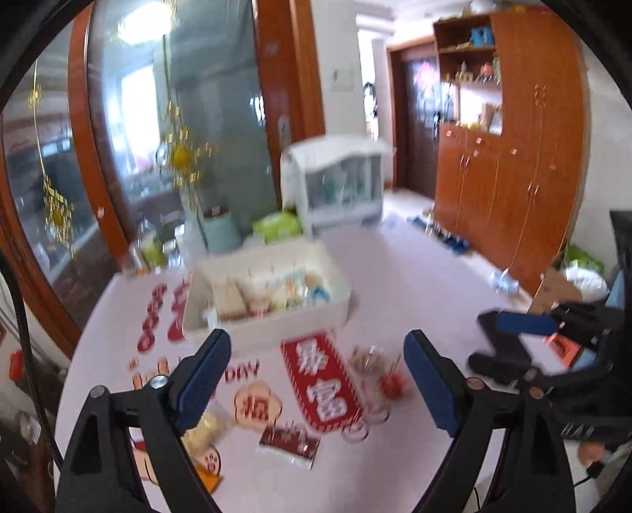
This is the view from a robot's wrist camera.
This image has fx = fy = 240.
Can you tell how far pixel <520, 270> is from the camera? [inches]
Answer: 52.7
Give the pixel coordinates of a white bin. It may not be in the frame, in which case answer 'null'.
Answer: <277, 332>
What is the distance between the camera and the green tissue pack? [inches]
It may not be in the frame, in which case answer 'null'.
Answer: 28.0
Give a pixel on the teal canister, and its distance along the optical axis in inches. It may not be in the frame, in which case answer 'null'.
Answer: <221, 229>, 26.6 inches
depth of pixel <504, 222>
[inches]
Answer: 54.9
Point to the white covered cabinet, then give the depth in inches. It may not be in the frame, in which case answer 'null'.
Answer: <336, 182>, 25.1 inches
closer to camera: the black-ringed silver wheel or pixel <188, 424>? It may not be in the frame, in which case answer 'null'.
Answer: null
